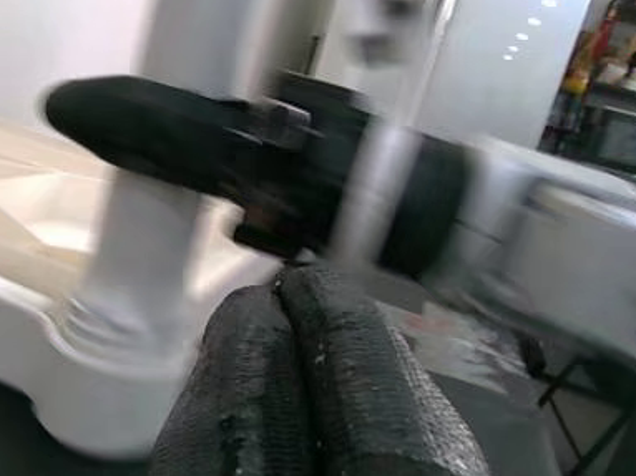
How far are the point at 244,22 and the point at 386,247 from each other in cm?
8.8

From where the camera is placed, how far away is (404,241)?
0.735 ft

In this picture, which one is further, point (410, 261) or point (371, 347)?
point (410, 261)

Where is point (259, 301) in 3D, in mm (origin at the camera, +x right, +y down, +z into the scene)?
(-7, 8, 82)

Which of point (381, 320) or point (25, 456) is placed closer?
point (381, 320)

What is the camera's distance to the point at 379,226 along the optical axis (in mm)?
222

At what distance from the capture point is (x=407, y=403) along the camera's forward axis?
6.5 centimetres

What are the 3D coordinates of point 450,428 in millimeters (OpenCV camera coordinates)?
(12, 18, 65)

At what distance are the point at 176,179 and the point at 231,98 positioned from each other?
0.108 ft

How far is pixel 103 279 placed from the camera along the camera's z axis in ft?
0.772

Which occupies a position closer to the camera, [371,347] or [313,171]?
[371,347]

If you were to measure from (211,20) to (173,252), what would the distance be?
3.14 inches

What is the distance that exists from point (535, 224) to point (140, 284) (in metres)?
0.133

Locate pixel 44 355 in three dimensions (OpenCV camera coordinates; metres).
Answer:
(-0.103, 0.045, 0.243)

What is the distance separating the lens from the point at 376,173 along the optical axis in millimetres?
220

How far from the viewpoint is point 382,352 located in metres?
0.071

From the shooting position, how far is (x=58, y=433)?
0.237 m

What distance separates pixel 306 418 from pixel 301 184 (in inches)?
6.37

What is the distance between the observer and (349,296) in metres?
0.081

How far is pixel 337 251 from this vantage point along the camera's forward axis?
0.227 meters

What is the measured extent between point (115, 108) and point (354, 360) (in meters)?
0.172
